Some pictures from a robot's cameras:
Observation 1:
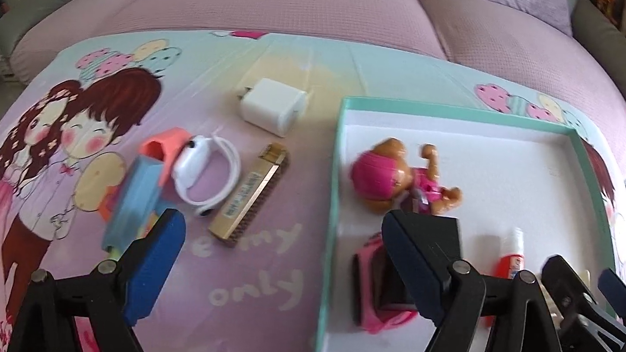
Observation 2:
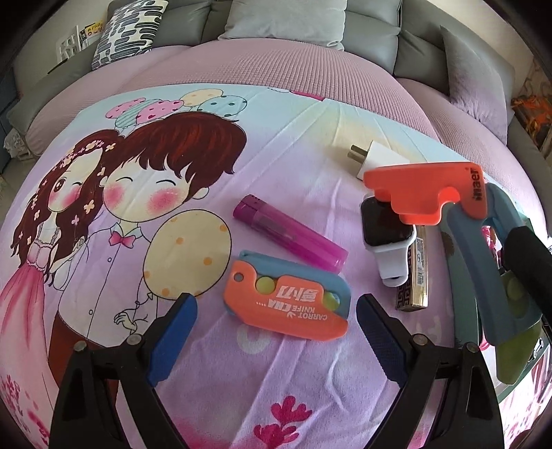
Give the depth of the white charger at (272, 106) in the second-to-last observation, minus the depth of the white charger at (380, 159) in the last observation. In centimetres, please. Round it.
6
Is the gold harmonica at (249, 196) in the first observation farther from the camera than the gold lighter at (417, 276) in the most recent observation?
yes
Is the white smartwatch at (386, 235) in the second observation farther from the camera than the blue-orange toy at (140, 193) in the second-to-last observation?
no
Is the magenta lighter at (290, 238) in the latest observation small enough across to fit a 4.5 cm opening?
yes
